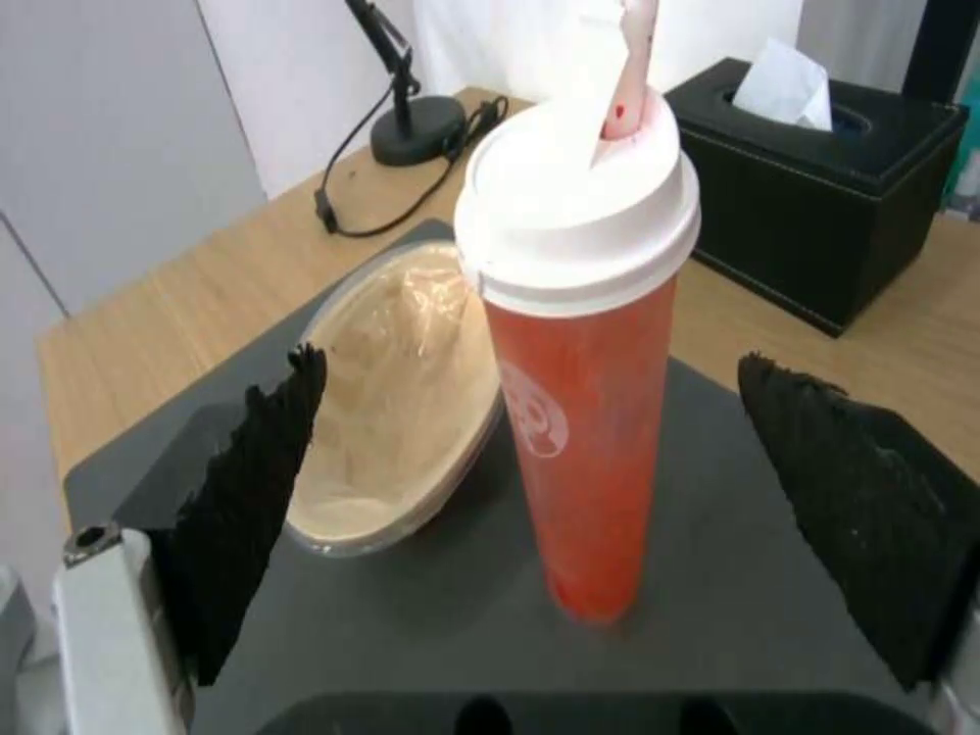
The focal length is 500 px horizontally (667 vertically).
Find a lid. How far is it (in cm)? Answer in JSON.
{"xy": [562, 238], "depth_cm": 15.3}
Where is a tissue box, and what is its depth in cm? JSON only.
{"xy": [815, 215], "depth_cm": 35.5}
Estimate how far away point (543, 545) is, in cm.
25.6
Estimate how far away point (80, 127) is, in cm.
85.9
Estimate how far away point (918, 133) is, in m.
0.351
